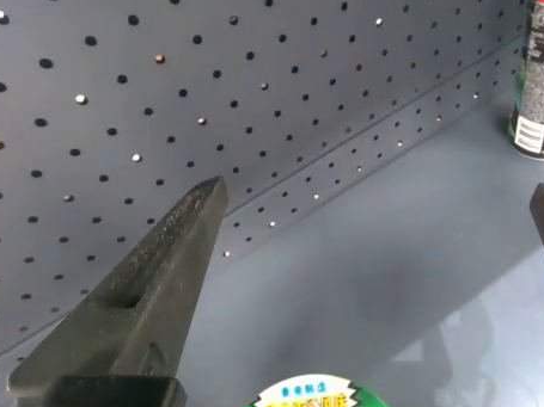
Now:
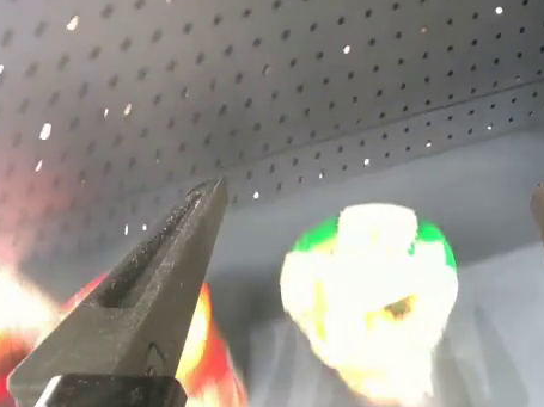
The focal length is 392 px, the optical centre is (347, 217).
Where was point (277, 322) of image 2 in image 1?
out of view
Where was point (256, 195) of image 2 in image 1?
hidden
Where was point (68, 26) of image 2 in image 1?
out of view
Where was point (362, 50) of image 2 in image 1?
[227, 115]
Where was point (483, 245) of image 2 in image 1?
[428, 307]
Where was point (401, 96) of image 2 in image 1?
[291, 147]
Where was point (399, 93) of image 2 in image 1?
[289, 145]
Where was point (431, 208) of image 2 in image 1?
[360, 268]
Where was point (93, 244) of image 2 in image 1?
out of view
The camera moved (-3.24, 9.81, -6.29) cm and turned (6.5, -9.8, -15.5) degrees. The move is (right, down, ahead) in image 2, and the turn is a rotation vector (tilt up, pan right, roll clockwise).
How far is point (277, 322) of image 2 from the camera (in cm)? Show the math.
Match in image 1: out of view, so can't triangulate
Estimated depth: about 31.7 cm
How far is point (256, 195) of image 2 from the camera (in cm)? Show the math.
Match in image 1: hidden, so can't triangulate
Estimated depth: about 43.3 cm
